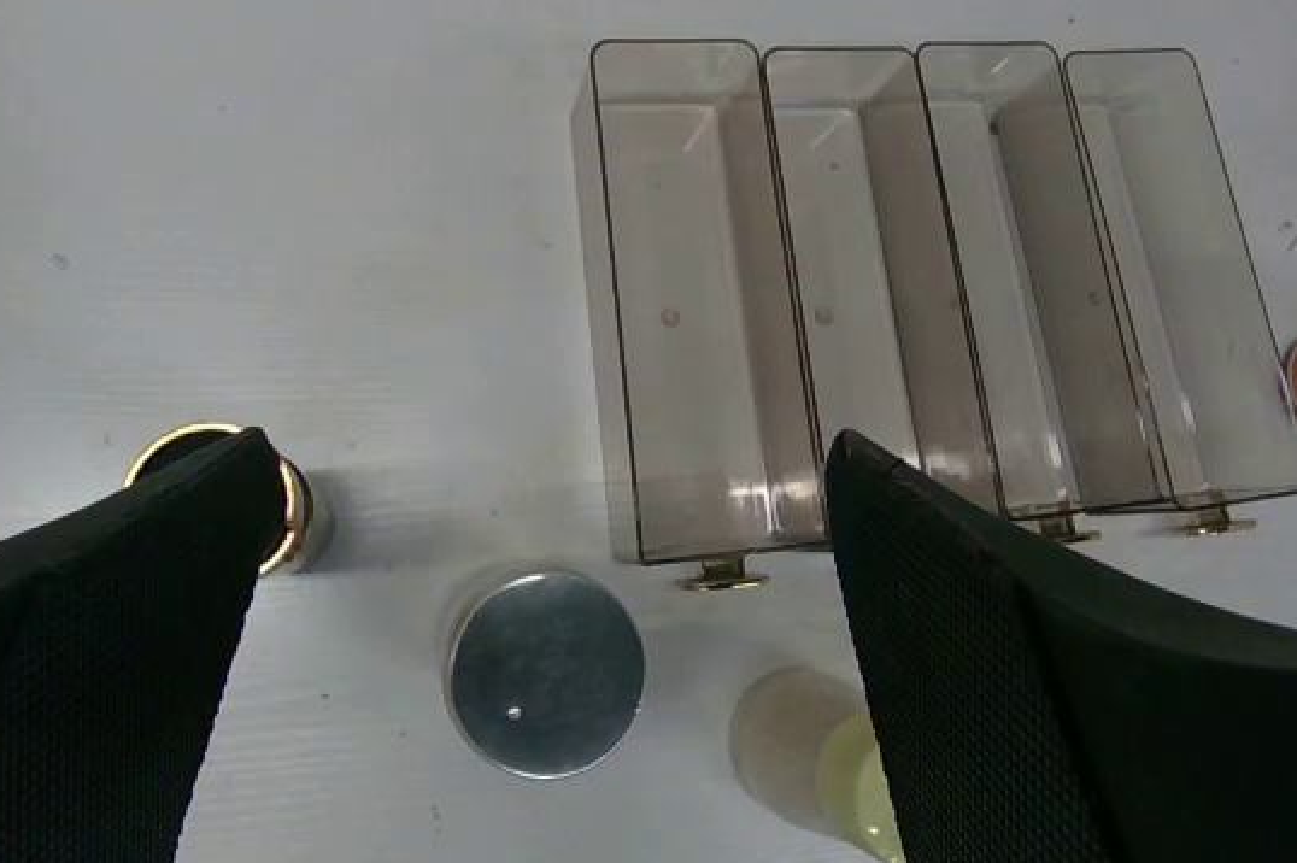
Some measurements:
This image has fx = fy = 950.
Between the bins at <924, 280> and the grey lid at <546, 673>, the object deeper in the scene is the bins.
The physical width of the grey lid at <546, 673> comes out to 5.7 cm.
